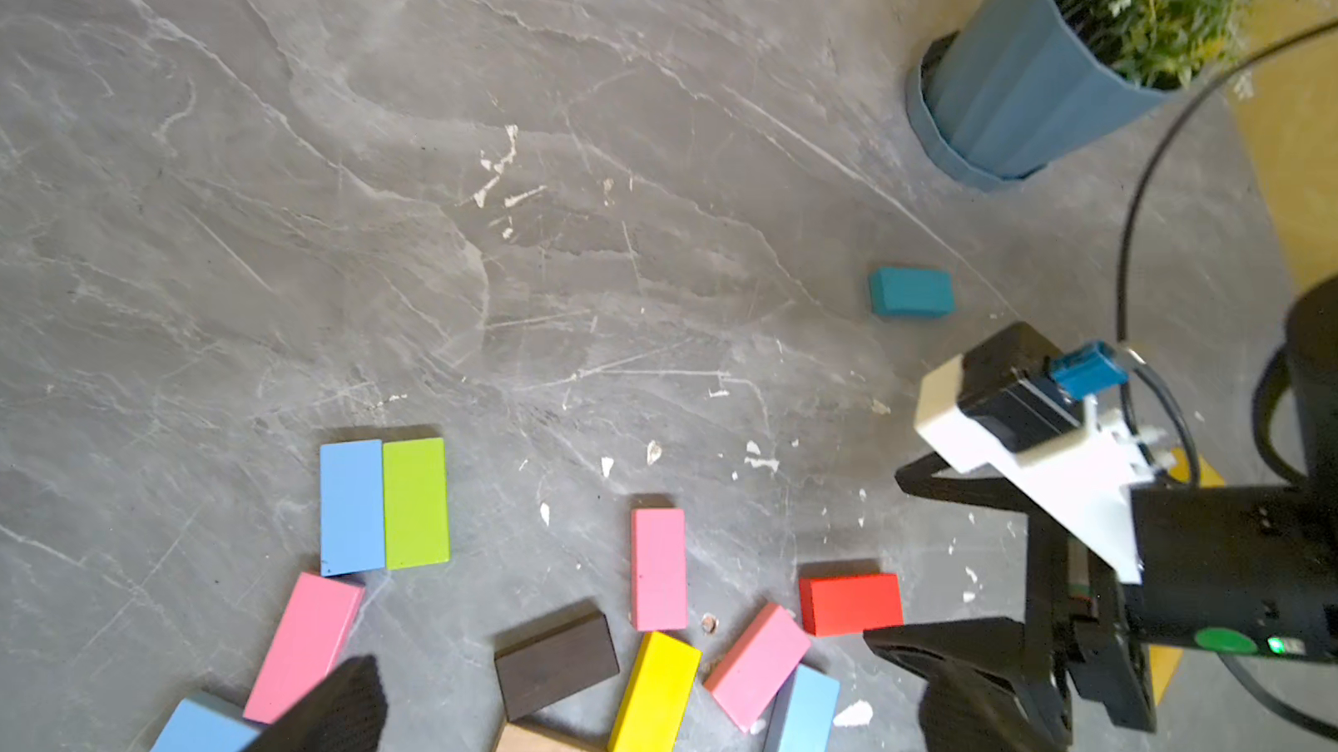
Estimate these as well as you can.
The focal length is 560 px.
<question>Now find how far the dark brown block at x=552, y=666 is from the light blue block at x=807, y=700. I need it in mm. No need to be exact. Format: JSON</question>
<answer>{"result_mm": 146}</answer>
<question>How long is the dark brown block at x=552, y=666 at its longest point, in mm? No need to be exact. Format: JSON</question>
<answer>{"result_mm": 58}</answer>
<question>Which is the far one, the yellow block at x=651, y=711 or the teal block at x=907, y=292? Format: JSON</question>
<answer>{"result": "teal block"}</answer>
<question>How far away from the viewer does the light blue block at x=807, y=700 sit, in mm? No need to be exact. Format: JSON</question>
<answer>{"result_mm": 315}</answer>
